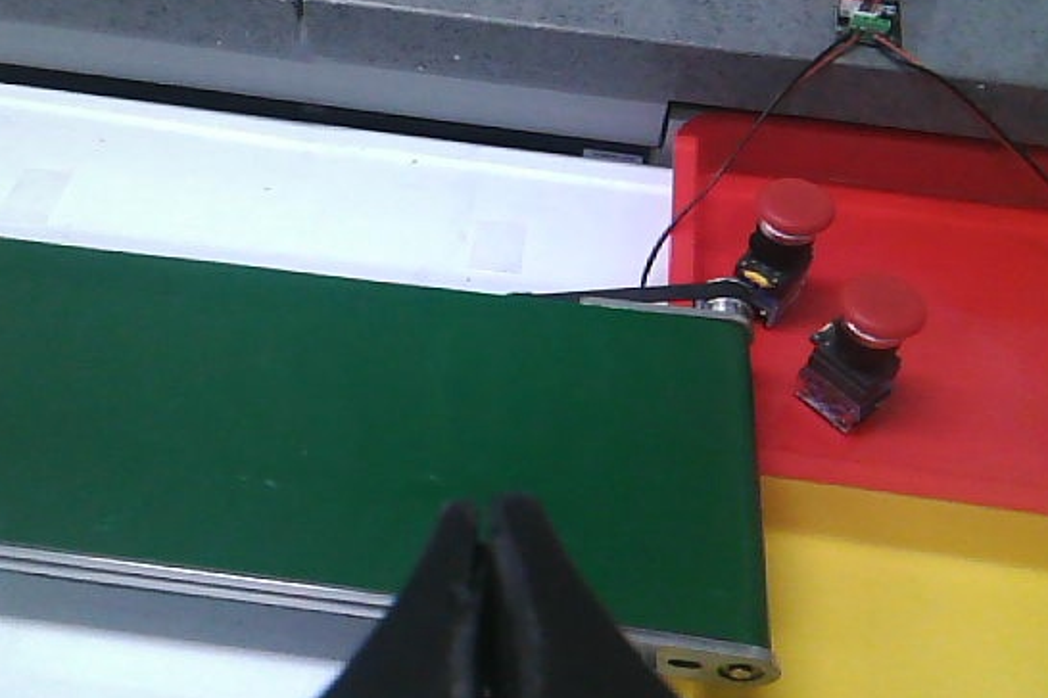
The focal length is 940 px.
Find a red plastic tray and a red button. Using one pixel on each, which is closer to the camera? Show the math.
Red plastic tray: at (993, 418), depth ≈ 47.7 cm
Red button: at (881, 307), depth ≈ 42.3 cm
Comparison: 42.3 < 47.7
Closer to the camera: red button
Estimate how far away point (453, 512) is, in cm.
11.0
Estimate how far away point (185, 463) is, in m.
0.371
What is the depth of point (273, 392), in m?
0.393
